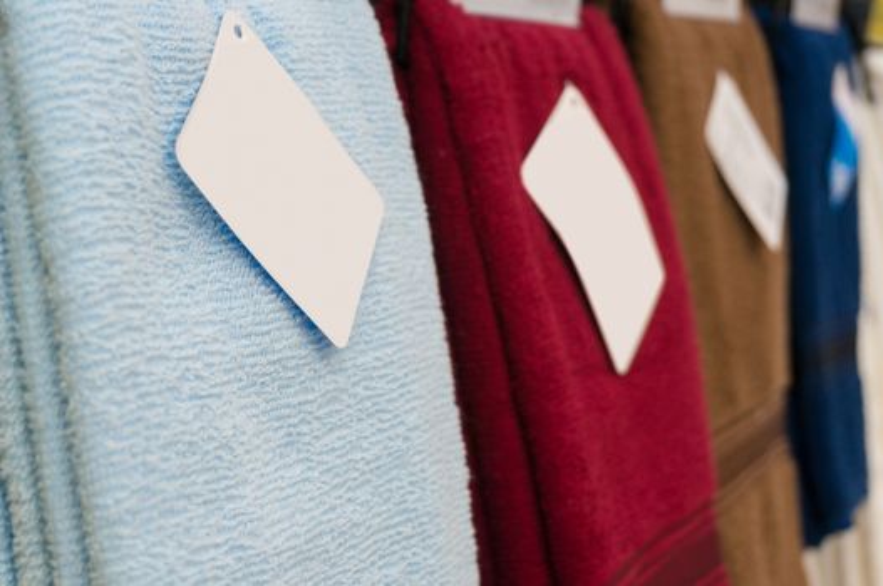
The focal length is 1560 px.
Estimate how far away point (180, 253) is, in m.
0.42
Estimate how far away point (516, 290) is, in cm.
51.4
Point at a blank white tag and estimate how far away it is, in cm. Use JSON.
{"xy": [280, 179], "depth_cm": 44.3}
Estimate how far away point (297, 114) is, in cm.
45.1
